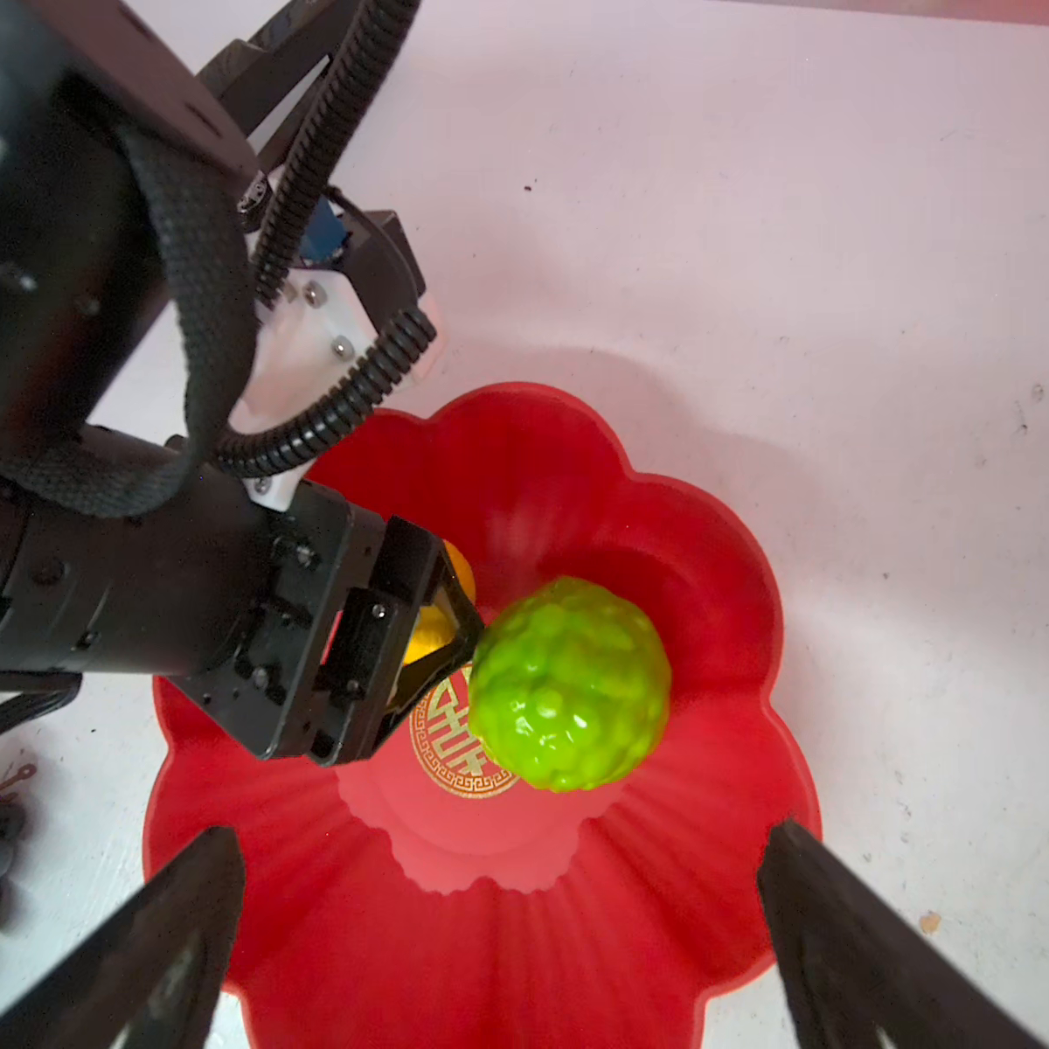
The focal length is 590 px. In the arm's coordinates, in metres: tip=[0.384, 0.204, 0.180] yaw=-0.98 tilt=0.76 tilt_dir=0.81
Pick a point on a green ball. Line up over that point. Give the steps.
Green ball: pixel (573, 664)
Going straight down, the gripper lands at: (562, 773)
Error right in the picture ≈ 0.005 m
Error up in the picture ≈ 0.033 m
Picture right, in the arm's axes = (cos(yaw), sin(yaw)) = (cos(-0.98), sin(-0.98)) = (0.557, -0.830)
Picture up, in the arm's axes = (-sin(yaw), cos(yaw)) = (0.830, 0.557)
Move = error right * picture right + error up * picture up = 0.005 * (0.557, -0.830) + 0.033 * (0.830, 0.557) = (0.030, 0.014) m
New position = tip + move = (0.384, 0.204) + (0.030, 0.014) = (0.414, 0.218) m
Length of the move = sqrt(0.030^2 + 0.014^2) = 0.033 m
Lined up already (within 0.02 m)? 0.033 >= 0.02, so no
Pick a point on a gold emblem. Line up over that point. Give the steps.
Gold emblem: pixel (450, 752)
Going straight down, the gripper lands at: (562, 773)
Error right in the picture ≈ -0.054 m
Error up in the picture ≈ 0.002 m
Picture right, in the arm's axes = (cos(yaw), sin(yaw)) = (cos(-0.98), sin(-0.98)) = (0.557, -0.830)
Picture up, in the arm's axes = (-sin(yaw), cos(yaw)) = (0.830, 0.557)
Move = error right * picture right + error up * picture up = -0.054 * (0.557, -0.830) + 0.002 * (0.830, 0.557) = (-0.028, 0.046) m
New position = tip + move = (0.384, 0.204) + (-0.028, 0.046) = (0.356, 0.250) m
Length of the move = sqrt((-0.028)^2 + 0.046^2) = 0.054 m
Lined up already (within 0.02 m)? 0.054 >= 0.02, so no
